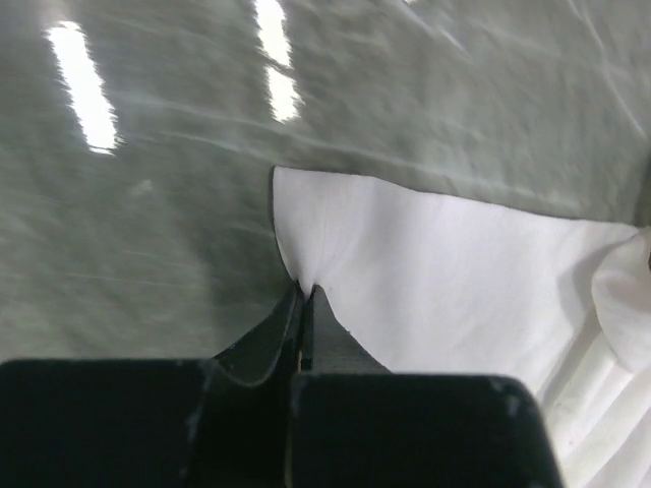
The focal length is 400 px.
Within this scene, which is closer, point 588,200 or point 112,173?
point 112,173

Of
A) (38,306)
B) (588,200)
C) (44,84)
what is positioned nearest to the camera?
(44,84)

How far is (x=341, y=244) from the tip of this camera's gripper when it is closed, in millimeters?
22

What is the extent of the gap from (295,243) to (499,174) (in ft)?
0.283

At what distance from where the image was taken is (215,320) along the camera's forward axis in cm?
14.9

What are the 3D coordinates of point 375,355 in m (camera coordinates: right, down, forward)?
(0.023, 0.047, 0.174)

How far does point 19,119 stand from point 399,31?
0.116 m

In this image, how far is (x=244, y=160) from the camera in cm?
13.0

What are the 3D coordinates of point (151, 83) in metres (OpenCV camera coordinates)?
(-0.050, -0.047, 0.115)

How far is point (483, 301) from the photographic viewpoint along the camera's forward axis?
18.0 cm

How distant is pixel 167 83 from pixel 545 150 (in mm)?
143

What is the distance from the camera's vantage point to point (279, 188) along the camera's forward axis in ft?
0.449

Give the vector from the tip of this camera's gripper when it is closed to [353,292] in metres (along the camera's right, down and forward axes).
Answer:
(0.018, 0.001, 0.010)

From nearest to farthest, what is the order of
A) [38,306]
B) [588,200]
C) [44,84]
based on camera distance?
[44,84] < [38,306] < [588,200]

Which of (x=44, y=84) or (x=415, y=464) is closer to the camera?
(x=415, y=464)

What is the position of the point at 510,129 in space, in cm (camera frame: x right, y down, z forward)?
(7.2, -4.5, 15.2)

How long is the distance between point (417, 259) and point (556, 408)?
0.465 ft

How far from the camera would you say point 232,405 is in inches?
1.75

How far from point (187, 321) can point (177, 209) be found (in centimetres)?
4.3

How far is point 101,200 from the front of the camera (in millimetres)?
123

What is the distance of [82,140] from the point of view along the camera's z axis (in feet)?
0.380

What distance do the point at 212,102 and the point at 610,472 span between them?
33.7cm

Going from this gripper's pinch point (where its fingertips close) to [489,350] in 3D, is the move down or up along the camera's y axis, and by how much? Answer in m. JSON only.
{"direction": "down", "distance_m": 0.033}

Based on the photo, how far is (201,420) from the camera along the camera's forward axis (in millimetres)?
36

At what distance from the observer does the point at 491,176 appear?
15.8 cm

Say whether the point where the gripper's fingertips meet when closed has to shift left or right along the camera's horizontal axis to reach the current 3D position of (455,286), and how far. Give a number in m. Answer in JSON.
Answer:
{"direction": "right", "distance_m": 0.063}

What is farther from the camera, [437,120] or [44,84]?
[437,120]
